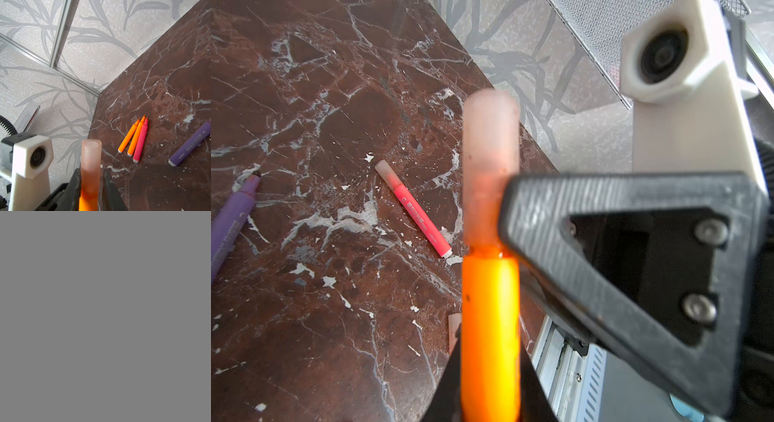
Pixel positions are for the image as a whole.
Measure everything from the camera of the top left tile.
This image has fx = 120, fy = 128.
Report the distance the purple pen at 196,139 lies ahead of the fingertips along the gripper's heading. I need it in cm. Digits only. 10.2
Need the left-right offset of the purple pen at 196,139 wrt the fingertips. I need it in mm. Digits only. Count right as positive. +193
